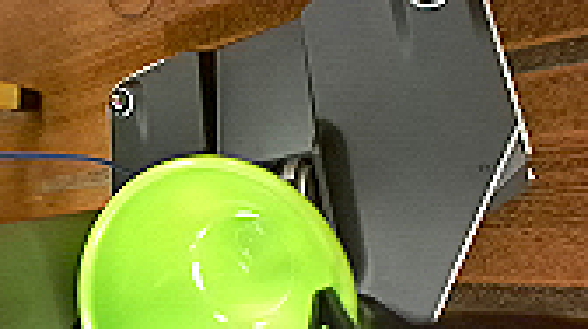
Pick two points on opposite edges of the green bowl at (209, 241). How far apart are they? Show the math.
True size ~ 10.7 cm
Endpoints: (89, 241), (337, 241)
Size in pixels = 337 - 89 = 248 px
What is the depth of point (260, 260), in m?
0.157
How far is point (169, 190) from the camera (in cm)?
14.4
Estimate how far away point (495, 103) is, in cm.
35.2
